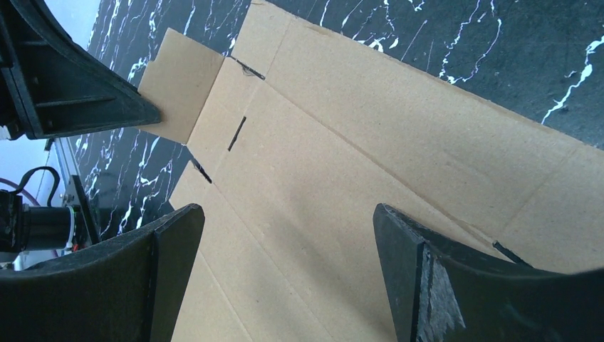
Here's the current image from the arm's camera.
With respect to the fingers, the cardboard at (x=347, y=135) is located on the right.
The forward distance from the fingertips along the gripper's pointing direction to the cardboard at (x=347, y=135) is 45 millimetres.
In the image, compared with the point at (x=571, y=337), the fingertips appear higher.
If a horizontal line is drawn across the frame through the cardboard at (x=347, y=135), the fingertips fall below it.
